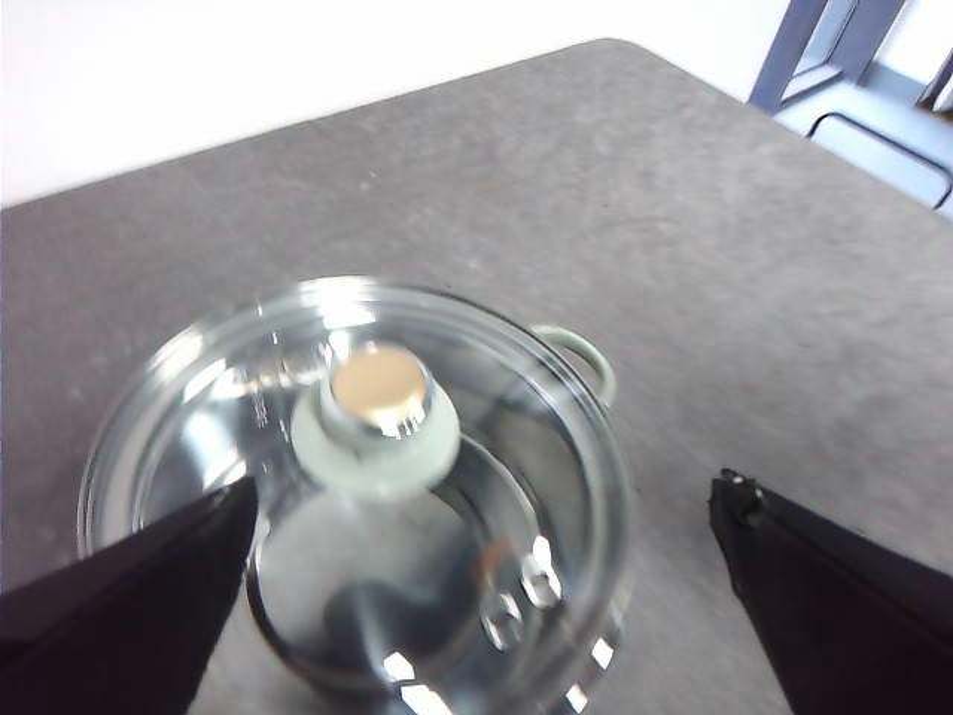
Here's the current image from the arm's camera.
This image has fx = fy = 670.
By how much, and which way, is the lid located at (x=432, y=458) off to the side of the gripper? left by 0.9 in
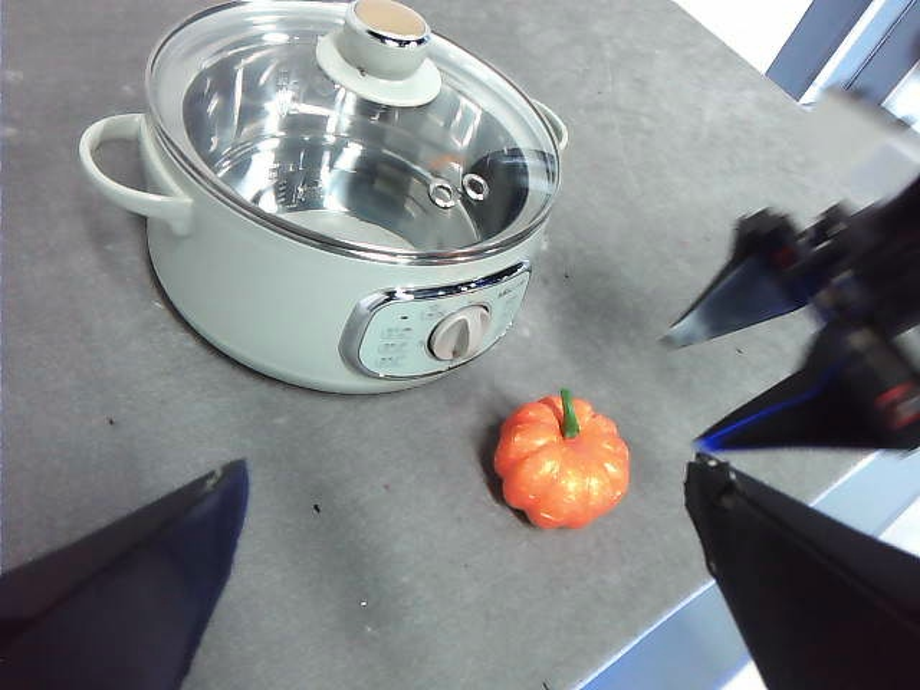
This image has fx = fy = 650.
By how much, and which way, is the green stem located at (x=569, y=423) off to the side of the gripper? right by 2.4 in
